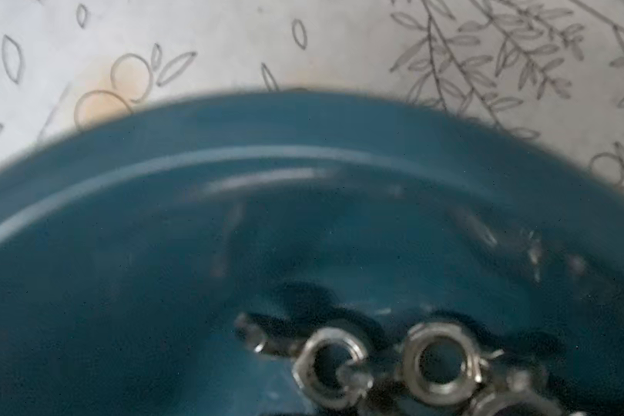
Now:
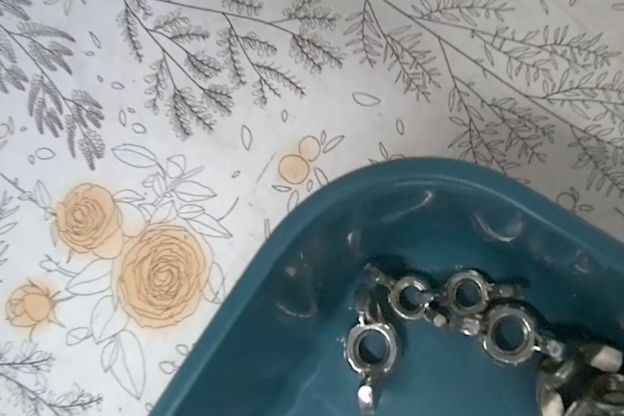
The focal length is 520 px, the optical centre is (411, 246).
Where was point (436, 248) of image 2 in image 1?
[380, 268]
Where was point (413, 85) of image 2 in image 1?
out of view
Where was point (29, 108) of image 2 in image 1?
out of view
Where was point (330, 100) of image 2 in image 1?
out of view
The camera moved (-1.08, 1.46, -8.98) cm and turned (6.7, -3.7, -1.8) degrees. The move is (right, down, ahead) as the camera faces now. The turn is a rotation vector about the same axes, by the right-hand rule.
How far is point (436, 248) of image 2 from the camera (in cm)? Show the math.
Same point in image 1: (380, 268)
Lens distortion: small
With the camera's turn undone = (380, 268) rotated by (-6.7, 3.7, 1.8) degrees = (412, 329)
Disparity in y = 329 − 248 = 81 px
Pixels from centre = 329 − 246 = 83 px
Depth = (focal length × move down − pixels from centre × move ahead) ÷ disparity = (520 × 1.46 − 83 × (-8.98)) ÷ 81 = (759.2 − (-745.34)) ÷ 81 = 1504.54 ÷ 81 = 18.6 cm
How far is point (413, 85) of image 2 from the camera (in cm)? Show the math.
Same point in image 1: out of view, so can't triangulate
Depth by eye ≈ 20.8 cm
